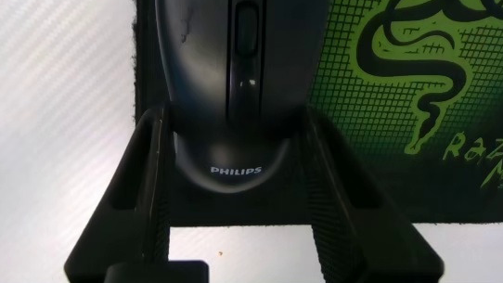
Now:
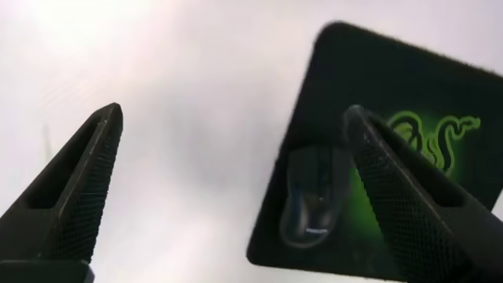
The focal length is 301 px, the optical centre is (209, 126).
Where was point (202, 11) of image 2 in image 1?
out of view
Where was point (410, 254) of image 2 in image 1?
on the gripper
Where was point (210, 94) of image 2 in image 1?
out of view
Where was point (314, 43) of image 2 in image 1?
out of view
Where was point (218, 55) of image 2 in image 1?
out of view
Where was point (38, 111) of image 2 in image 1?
out of view
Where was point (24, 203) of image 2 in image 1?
on the gripper
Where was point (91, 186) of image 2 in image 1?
on the gripper
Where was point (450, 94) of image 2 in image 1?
out of view
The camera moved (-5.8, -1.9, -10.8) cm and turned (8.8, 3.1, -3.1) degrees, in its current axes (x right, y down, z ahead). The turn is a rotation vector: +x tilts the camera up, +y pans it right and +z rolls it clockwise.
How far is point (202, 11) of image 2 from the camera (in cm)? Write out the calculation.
Same point in image 1: out of view, so can't triangulate
Depth by eye: about 21.6 cm
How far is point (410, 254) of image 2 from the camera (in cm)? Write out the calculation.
Same point in image 1: it moves with the camera, so can't triangulate
Depth by eye: about 8.3 cm
